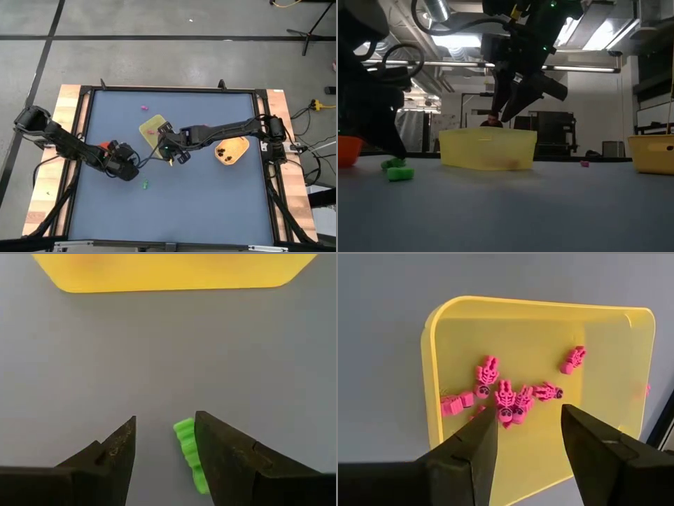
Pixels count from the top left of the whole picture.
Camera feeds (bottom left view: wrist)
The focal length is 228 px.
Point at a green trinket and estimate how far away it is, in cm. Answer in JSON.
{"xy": [189, 452], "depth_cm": 11.7}
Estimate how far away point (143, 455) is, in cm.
12.2
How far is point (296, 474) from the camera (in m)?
0.047
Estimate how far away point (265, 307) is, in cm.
14.9
